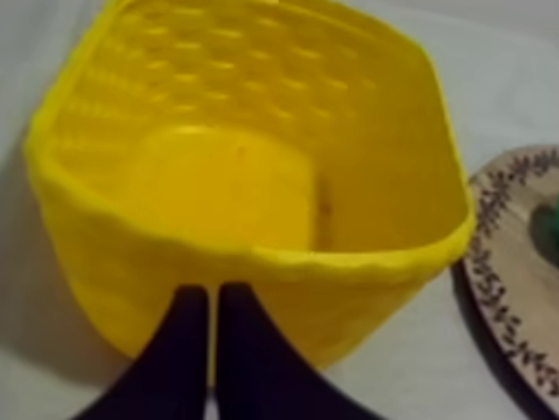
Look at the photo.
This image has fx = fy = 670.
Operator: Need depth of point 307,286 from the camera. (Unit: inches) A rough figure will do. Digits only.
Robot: 10
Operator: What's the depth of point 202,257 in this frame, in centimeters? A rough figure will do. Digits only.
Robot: 23
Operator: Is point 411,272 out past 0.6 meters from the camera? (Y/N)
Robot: N.
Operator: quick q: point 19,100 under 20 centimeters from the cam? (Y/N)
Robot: N.
